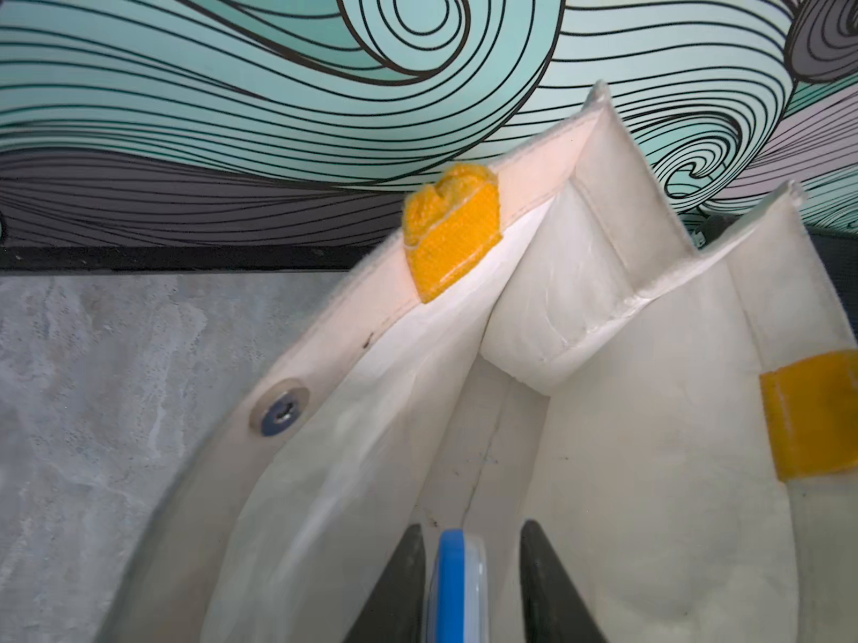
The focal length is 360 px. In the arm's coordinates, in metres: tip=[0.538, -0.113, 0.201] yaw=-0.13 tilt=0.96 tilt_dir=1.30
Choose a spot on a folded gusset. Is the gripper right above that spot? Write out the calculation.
Folded gusset: at (555, 312)
Going straight down, the gripper lands at: (420, 531)
Gap right in the picture ≈ 0.054 m
Gap up in the picture ≈ 0.097 m
Picture right, in the arm's axes = (cos(yaw), sin(yaw)) = (cos(-0.13), sin(-0.13)) = (0.992, -0.130)
Picture up, in the arm's axes = (-sin(yaw), cos(yaw)) = (0.130, 0.992)
Move = gap right × picture right + gap up × picture up = 0.054 × (0.992, -0.130) + 0.097 × (0.130, 0.992) = (0.066, 0.089) m
New position = tip + move = (0.538, -0.113) + (0.066, 0.089) = (0.604, -0.024) m
Distance to move = √(0.066² + 0.089²) = 0.111 m
Lined up (within 0.02 m)? 0.111 ≥ 0.02, so no
